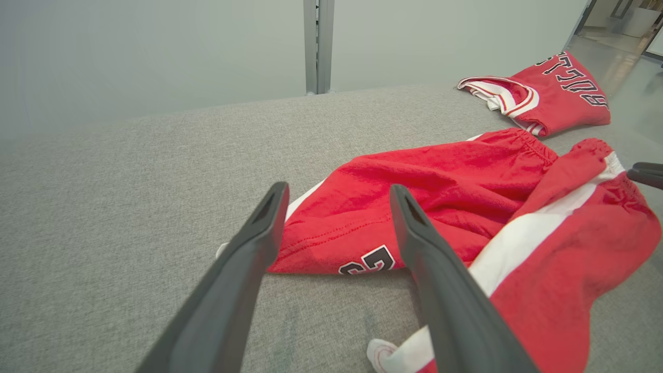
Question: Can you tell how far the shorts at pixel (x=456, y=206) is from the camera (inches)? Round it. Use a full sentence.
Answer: The shorts at pixel (x=456, y=206) sits 7 in from the camera.

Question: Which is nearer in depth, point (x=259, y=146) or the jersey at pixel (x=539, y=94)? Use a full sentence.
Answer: Of point (x=259, y=146) and the jersey at pixel (x=539, y=94), the camera is closer to point (x=259, y=146).

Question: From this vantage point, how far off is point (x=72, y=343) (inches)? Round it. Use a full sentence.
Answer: Point (x=72, y=343) sits 5 in from the camera.

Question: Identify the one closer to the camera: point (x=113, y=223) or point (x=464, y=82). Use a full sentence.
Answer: Looking at point (x=113, y=223) and point (x=464, y=82), what sits nearer the lens is point (x=113, y=223).

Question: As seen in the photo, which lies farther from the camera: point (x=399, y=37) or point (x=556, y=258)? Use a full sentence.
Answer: Of the pair point (x=399, y=37) and point (x=556, y=258), the one farther out is point (x=399, y=37).

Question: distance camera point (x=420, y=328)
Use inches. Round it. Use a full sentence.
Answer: Point (x=420, y=328) appears at a camera distance of 6 in.

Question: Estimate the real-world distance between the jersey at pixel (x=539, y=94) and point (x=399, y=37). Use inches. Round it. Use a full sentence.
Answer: The real-world distance between the jersey at pixel (x=539, y=94) and point (x=399, y=37) is approximately 17 in.

